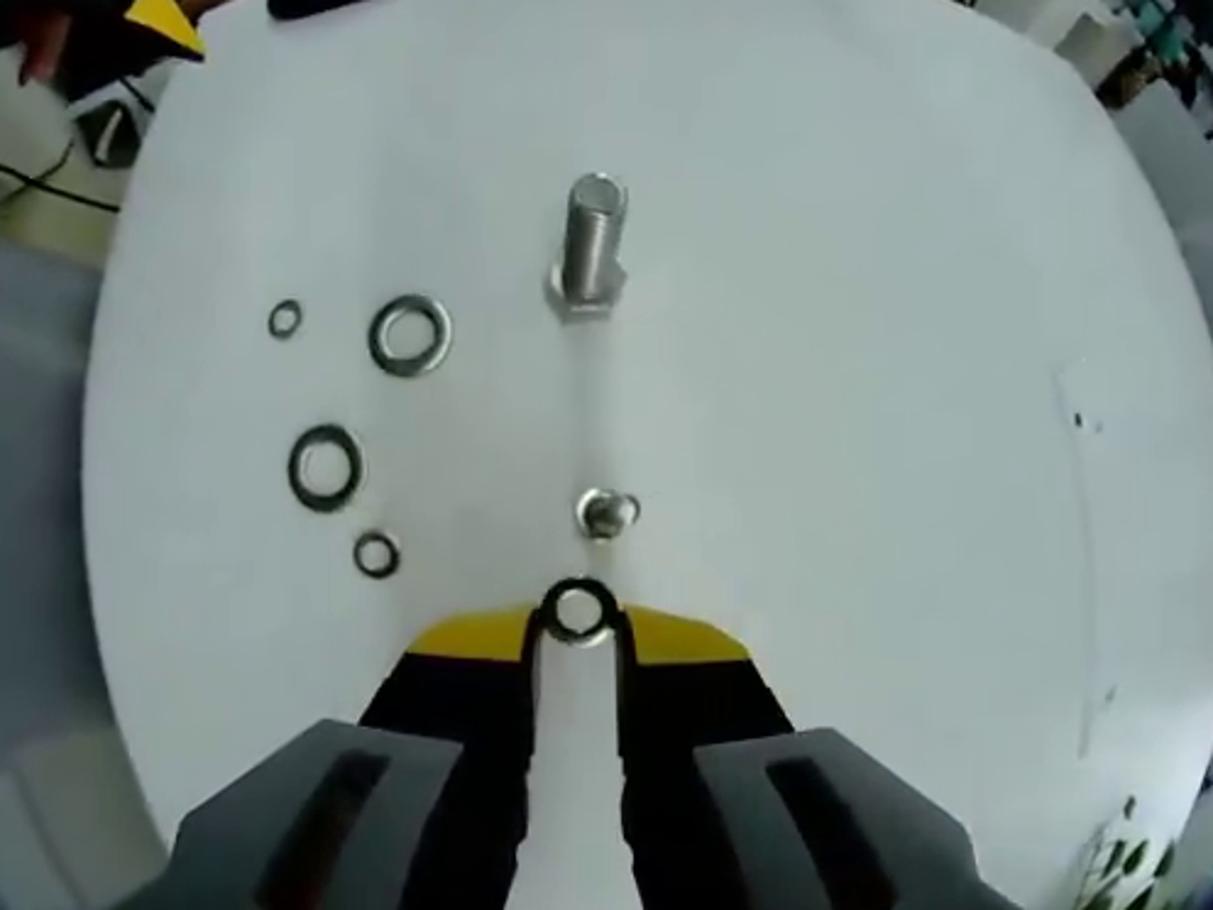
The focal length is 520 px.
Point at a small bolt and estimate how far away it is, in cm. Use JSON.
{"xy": [607, 510], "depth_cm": 18.8}
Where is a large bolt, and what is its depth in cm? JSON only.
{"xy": [593, 248], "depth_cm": 16.8}
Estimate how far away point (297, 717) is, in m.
0.159
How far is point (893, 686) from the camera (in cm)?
16.6
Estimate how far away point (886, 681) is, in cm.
16.7
